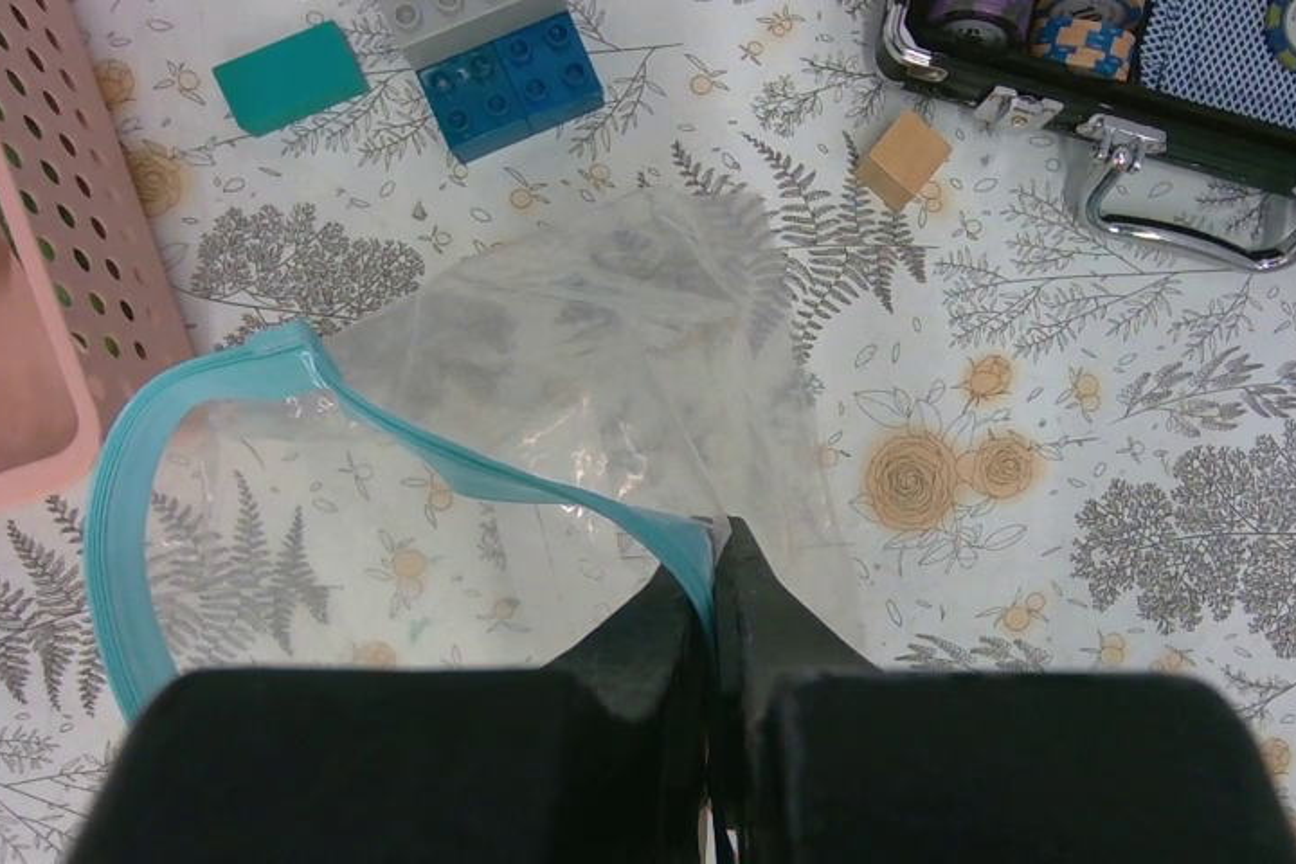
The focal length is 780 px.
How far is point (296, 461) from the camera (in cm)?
31.3
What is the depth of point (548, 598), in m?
0.32
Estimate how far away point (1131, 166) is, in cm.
30.6
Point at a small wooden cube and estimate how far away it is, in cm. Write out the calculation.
Pixel: (911, 152)
Edge pixels: (880, 141), (926, 181)
Apparent size = sqrt((926 - 880)^2 + (181 - 141)^2) = 61 px
Physical size ≈ 2.4 cm
Distance = focal length * physical size / apparent size = 780 * 2.4 / 61 = 30.7 cm
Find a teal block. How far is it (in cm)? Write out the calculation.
Pixel: (296, 76)
Edge pixels: (229, 106), (353, 52)
Apparent size = sqrt((353 - 229)^2 + (106 - 52)^2) = 135 px
Physical size ≈ 5.1 cm
Distance = focal length * physical size / apparent size = 780 * 5.1 / 135 = 29.5 cm
